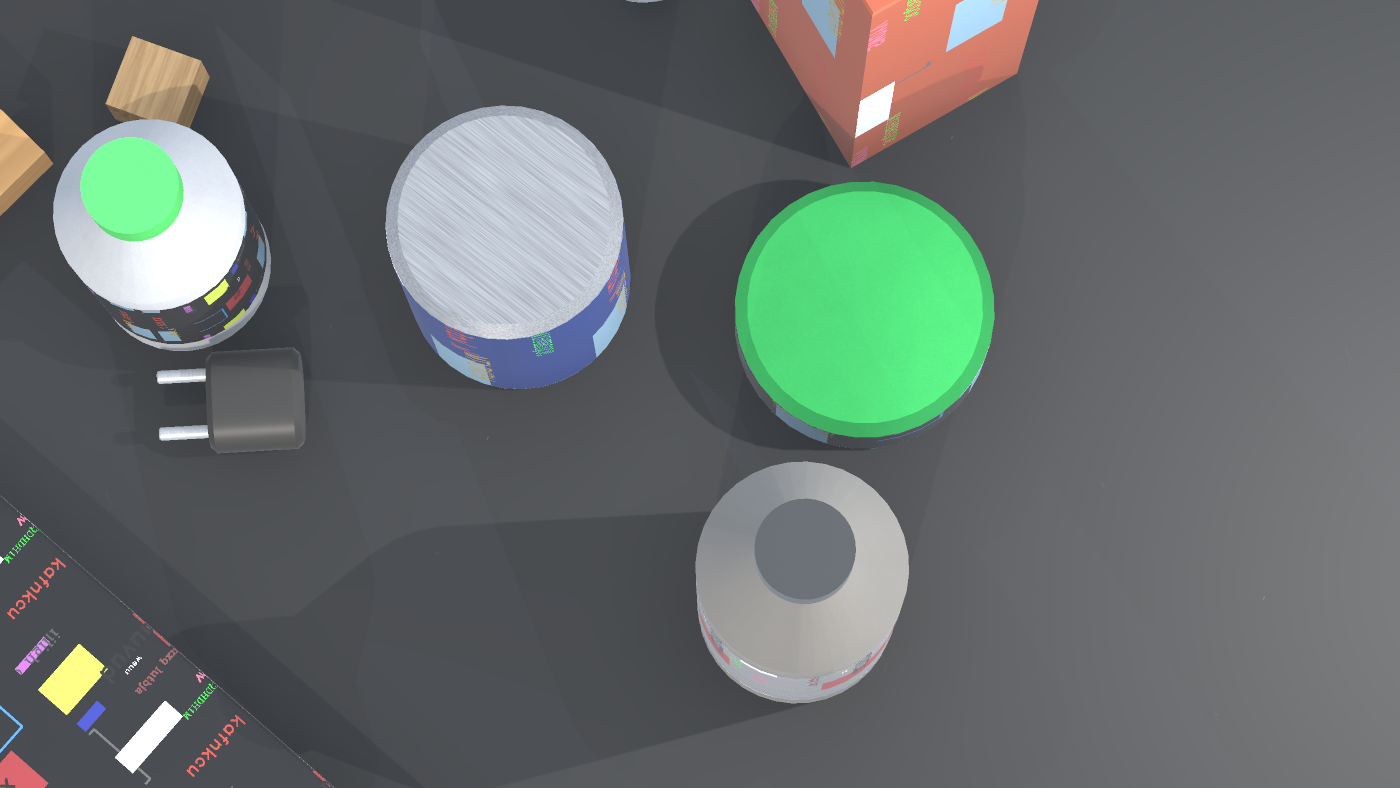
the block at pixel (157,85) depth:
146 centimetres
pixel (806,616) camera distance:
132 centimetres
the can at pixel (510,246) z-depth:
136 centimetres
